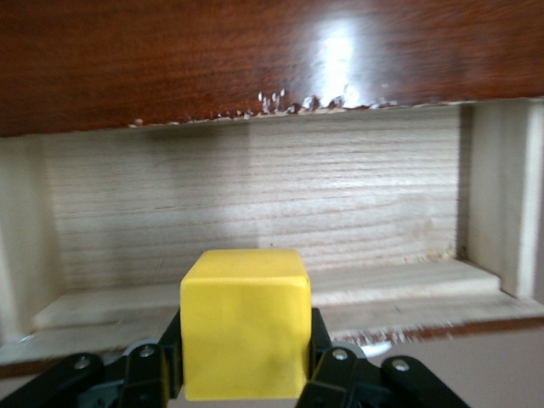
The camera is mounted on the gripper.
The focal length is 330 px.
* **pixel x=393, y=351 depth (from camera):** 11.2 inches.
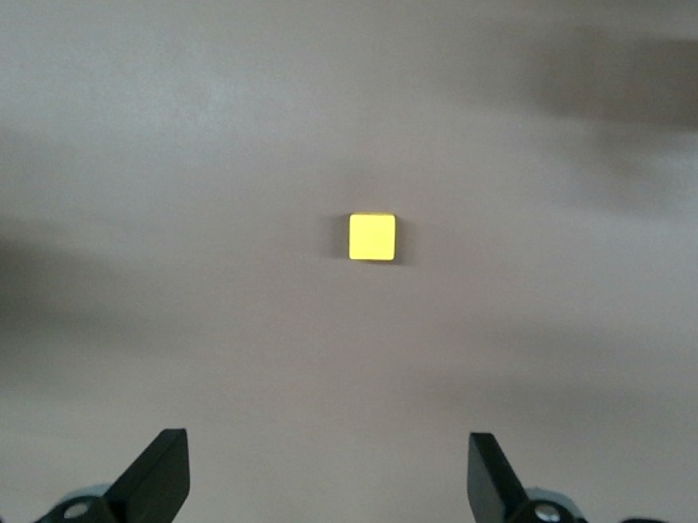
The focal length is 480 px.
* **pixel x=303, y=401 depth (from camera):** 24.1 inches.
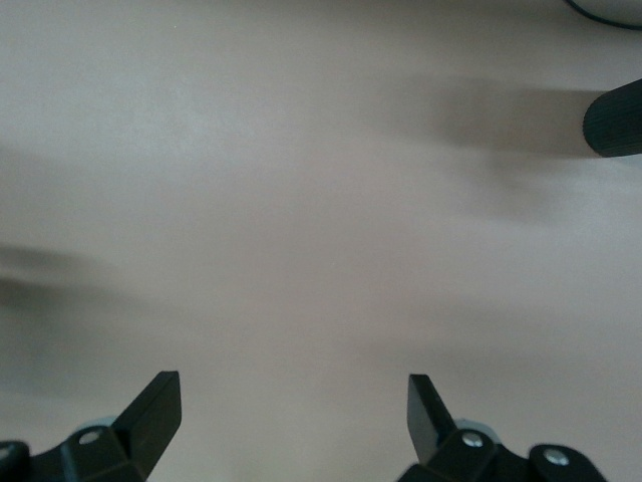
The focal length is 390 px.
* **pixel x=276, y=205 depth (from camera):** 23.2 inches.
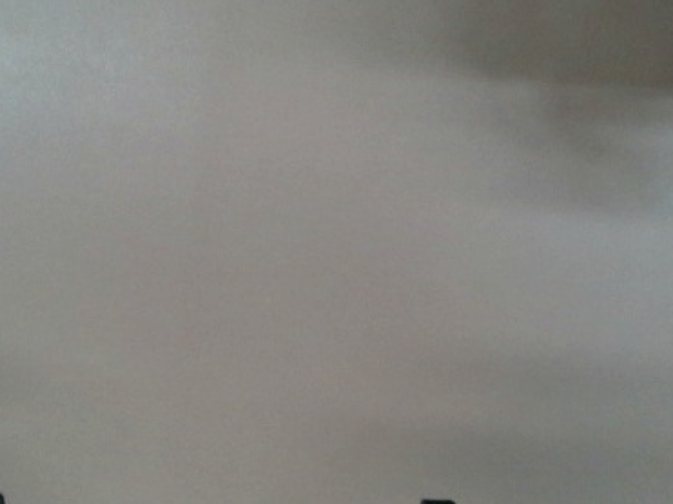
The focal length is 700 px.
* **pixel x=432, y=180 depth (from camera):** 23.0 inches.
